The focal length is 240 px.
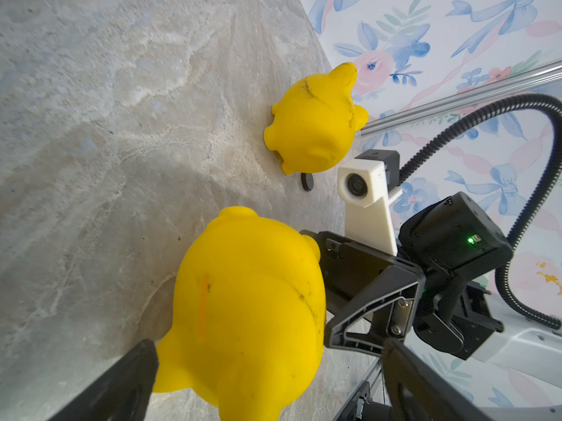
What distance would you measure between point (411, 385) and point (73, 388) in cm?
15.4

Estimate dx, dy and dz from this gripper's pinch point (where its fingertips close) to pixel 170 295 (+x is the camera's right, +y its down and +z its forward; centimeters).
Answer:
(-7.5, 0.4, 6.9)

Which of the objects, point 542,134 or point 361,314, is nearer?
point 361,314

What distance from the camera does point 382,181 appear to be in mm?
188

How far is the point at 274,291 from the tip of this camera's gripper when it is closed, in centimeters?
2.6

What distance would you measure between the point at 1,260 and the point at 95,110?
0.284ft

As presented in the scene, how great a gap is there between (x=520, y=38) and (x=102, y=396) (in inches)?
35.98

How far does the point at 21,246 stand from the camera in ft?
0.337

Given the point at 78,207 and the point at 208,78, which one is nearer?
the point at 78,207

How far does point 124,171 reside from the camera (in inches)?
5.77

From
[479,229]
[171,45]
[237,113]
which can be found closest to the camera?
[171,45]

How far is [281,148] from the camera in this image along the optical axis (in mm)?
292

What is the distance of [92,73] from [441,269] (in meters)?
0.315

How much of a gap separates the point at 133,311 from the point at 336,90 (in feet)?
0.895

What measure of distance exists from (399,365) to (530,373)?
0.299 meters

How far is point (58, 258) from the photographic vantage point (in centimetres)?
11.4

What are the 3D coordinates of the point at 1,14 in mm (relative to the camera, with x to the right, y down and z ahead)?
(-133, -88, 108)

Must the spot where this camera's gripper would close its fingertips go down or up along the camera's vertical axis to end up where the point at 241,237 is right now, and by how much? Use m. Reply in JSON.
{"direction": "up", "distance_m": 0.038}

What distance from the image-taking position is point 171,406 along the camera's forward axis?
0.154m

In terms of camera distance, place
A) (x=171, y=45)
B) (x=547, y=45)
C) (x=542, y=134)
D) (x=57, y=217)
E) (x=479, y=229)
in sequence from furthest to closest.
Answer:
(x=542, y=134)
(x=547, y=45)
(x=479, y=229)
(x=171, y=45)
(x=57, y=217)

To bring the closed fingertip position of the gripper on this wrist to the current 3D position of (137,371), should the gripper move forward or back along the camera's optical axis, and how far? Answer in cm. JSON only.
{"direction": "back", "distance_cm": 1.7}

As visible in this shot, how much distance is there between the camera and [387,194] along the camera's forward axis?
0.659 ft

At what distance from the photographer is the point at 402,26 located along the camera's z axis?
1.850 feet

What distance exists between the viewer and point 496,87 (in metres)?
0.700

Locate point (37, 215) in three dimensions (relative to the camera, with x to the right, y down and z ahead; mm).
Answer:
(-119, 2, 109)

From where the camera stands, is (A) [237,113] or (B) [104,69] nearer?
(B) [104,69]

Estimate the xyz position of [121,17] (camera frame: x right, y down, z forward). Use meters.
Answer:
(-0.109, -0.123, 0.157)
